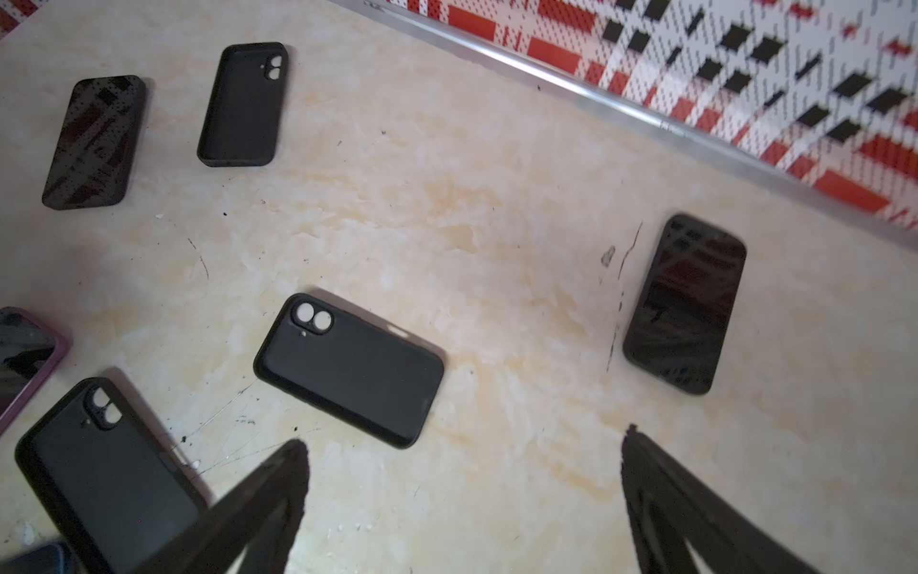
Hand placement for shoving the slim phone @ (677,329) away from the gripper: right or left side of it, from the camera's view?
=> Left.
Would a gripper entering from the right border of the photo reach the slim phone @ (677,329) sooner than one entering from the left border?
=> Yes.
